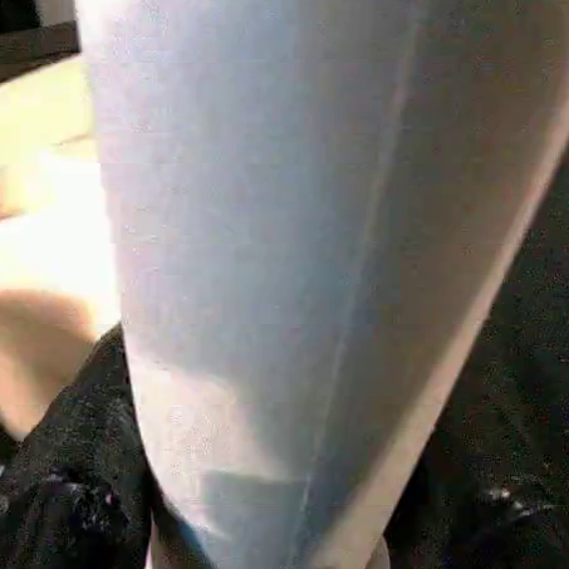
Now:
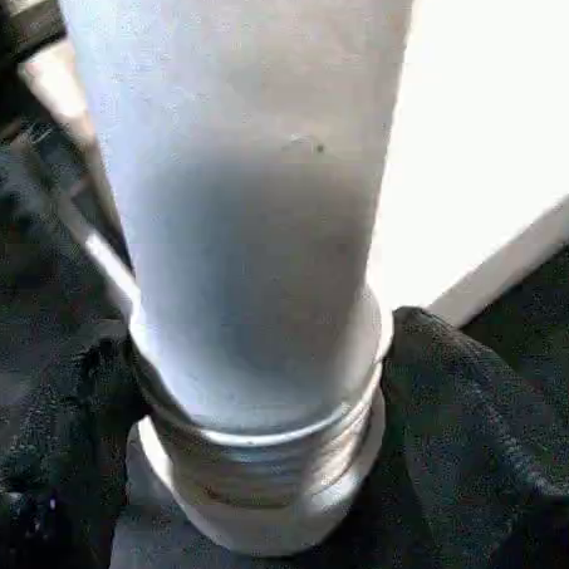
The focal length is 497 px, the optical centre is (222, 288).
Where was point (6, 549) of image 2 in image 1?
on the gripper
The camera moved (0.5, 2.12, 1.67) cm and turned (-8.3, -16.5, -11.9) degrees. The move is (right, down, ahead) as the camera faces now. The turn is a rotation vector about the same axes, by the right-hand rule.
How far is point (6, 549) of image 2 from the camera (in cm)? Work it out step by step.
In image 1: it moves with the camera, so can't triangulate
Depth ≈ 5.7 cm
